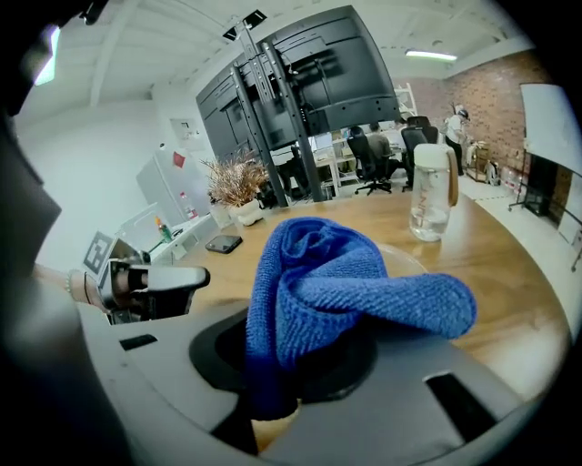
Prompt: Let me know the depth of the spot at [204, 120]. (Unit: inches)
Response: 30.4 inches.

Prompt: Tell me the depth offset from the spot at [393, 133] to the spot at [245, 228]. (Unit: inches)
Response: -43.1 inches.

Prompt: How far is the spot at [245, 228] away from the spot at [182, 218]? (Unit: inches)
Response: 45.8 inches.

